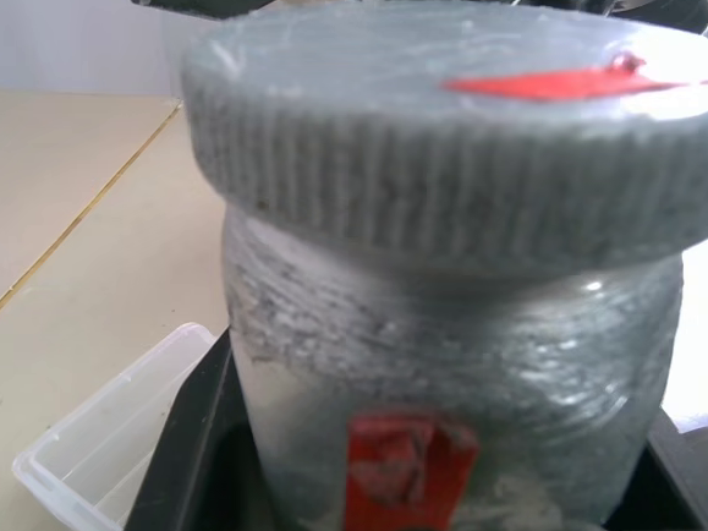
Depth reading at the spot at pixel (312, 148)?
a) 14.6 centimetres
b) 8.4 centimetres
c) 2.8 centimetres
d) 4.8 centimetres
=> d
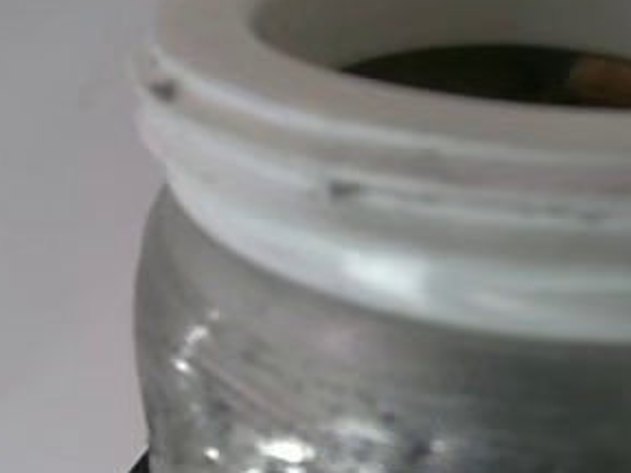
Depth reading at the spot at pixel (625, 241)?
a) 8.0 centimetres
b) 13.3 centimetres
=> a
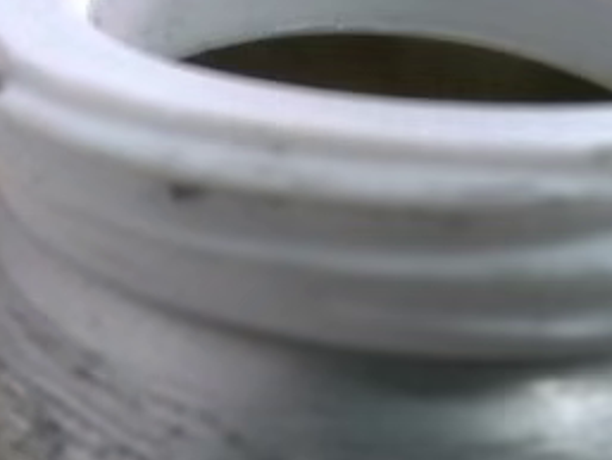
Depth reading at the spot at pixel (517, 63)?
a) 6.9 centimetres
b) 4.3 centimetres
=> a
